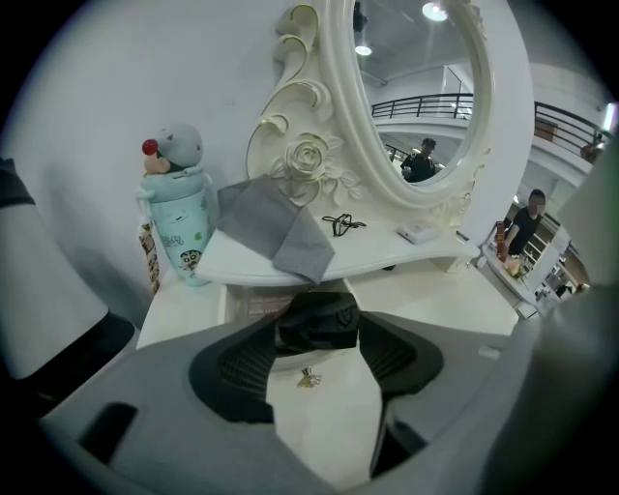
Locate a shelf and estimate the distance from the camera (centimetres).

(x=388, y=252), 21.3 centimeters

Which lies at the greater depth: point (x=276, y=162) or point (x=447, y=225)?

point (x=447, y=225)

How far from the camera would you say point (x=238, y=160) is?

approx. 17.5 centimeters

